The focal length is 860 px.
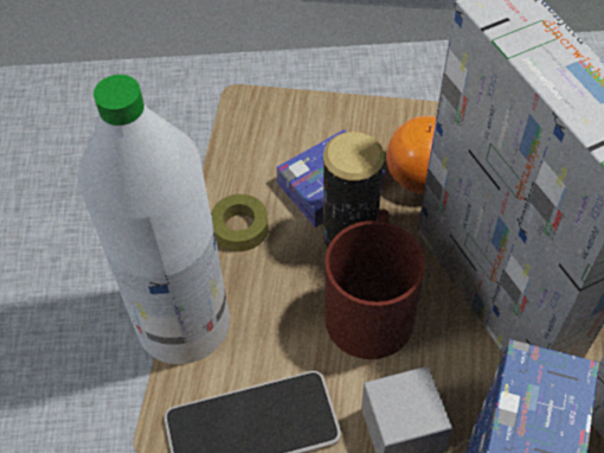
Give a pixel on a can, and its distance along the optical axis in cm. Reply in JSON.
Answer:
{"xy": [351, 182], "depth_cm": 73.4}

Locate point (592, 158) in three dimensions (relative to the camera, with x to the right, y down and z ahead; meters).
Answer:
(0.180, -0.042, 0.536)

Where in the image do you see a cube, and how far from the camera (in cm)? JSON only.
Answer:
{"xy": [405, 416], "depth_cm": 68.8}

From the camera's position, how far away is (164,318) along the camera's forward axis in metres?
0.706

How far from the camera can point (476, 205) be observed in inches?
27.99

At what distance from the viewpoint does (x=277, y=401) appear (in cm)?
74.9

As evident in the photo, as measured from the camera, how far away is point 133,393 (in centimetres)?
76.6

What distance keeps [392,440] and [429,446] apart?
0.045 metres

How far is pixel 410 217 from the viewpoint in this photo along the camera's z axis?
86.6 centimetres

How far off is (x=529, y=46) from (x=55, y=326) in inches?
19.44

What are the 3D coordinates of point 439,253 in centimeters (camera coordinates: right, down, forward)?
(13.2, 2.6, 82.4)

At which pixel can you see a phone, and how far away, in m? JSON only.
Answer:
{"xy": [251, 427], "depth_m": 0.736}

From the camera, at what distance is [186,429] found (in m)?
0.736

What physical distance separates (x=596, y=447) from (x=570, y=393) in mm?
208

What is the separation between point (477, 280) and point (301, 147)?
0.256m

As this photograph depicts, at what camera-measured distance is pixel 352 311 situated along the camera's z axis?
713 mm

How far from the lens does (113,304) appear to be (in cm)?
81.7
